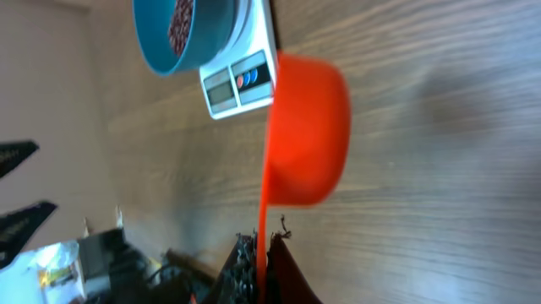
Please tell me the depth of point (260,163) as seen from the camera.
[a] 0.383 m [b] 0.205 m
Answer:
[a]
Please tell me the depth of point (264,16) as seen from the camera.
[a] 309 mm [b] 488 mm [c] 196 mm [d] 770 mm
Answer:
[a]
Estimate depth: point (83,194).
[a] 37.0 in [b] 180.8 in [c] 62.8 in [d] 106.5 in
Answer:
[a]
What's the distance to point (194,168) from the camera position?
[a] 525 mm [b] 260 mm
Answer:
[a]
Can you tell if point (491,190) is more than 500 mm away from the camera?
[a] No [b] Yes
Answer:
[a]
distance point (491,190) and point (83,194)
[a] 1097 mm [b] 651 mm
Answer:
[a]
